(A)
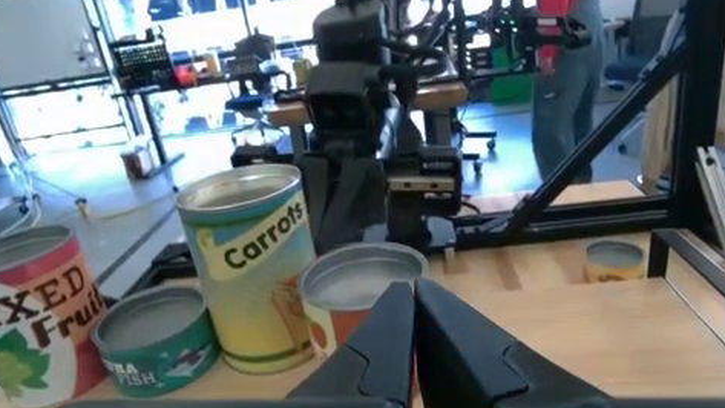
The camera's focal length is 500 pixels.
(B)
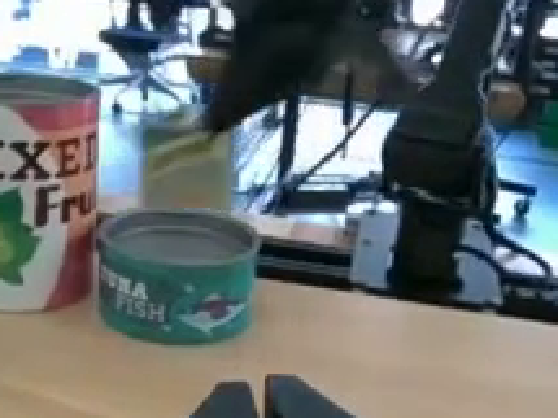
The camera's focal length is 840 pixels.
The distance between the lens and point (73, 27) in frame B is four thousand three hundred forty-four millimetres.
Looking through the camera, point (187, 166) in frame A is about four thousand one hundred nine millimetres away.
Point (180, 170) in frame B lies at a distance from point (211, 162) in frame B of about eighteen millimetres.
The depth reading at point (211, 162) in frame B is four hundred eighty-two millimetres.
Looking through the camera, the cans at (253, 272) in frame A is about two hundred twenty-seven millimetres away.
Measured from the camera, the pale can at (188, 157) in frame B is four hundred eighty millimetres away.
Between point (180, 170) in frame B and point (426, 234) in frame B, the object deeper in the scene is point (426, 234) in frame B.
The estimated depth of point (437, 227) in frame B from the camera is seven hundred twenty-eight millimetres.
